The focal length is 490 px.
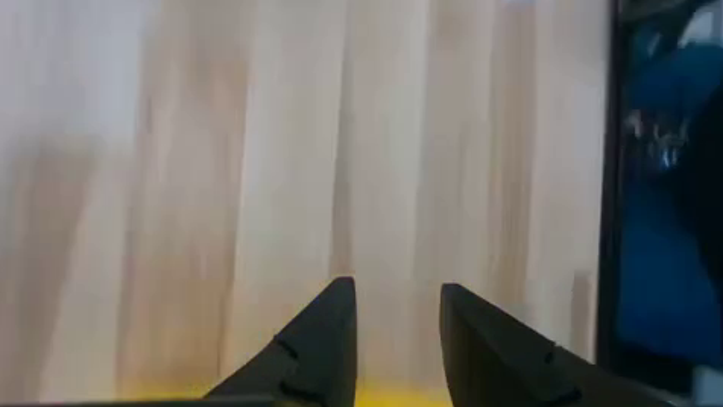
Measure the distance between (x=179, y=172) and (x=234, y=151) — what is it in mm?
24

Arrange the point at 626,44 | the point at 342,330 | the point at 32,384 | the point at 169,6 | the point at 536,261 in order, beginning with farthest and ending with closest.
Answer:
the point at 626,44 > the point at 536,261 > the point at 169,6 > the point at 32,384 > the point at 342,330

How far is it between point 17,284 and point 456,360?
0.529ft

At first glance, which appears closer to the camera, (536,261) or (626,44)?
(536,261)

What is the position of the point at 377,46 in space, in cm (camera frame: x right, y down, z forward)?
(0.8, -7.7, 24.2)

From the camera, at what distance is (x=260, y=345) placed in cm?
21.1

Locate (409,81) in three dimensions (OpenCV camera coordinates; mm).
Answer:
(24, -62, 250)

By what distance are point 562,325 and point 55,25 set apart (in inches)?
11.60

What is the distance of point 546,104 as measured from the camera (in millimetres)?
292

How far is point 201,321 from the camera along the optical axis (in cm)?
20.0

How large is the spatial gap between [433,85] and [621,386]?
0.692 ft

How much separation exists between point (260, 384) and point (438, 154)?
0.680ft

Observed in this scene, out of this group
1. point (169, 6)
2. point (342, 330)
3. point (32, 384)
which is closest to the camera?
point (342, 330)

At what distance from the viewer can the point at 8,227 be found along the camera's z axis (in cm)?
17.2

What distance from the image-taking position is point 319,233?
0.225 meters

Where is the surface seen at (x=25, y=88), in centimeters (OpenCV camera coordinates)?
(-12.1, -4.1, 17.5)

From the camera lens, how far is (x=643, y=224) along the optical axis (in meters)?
0.327

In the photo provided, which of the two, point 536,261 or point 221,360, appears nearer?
point 221,360

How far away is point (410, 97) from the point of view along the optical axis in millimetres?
250

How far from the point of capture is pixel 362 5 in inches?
9.41

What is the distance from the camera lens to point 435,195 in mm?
255

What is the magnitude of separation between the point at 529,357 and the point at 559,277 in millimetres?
243
